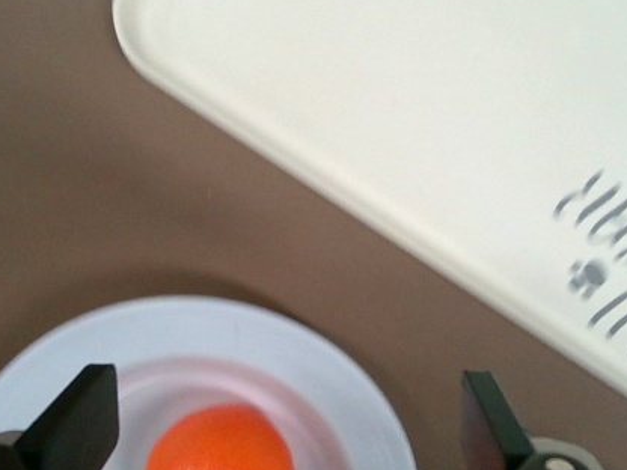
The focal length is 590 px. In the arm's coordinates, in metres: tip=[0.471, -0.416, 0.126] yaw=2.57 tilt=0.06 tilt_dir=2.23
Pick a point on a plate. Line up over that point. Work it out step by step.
Plate: at (362, 408)
Going straight down, the gripper lands at: (292, 279)
Error right in the image ≈ 0.033 m
Error up in the image ≈ -0.060 m
Image right, in the arm's axes = (cos(yaw), sin(yaw)) = (cos(2.57), sin(2.57)) = (-0.841, 0.541)
Image up, in the arm's axes = (-sin(yaw), cos(yaw)) = (-0.541, -0.841)
Move = error right · image right + error up · image up = 0.033 · (-0.841, 0.541) + (-0.060) · (-0.541, -0.841) = (0.005, 0.068) m
Goal = tip + move = (0.471, -0.416) + (0.005, 0.068) = (0.476, -0.348) m
Length of the move = √(0.005² + 0.068²) = 0.068 m
Lined up before moving (within 0.02 m)? 0.068 ≥ 0.02, so no
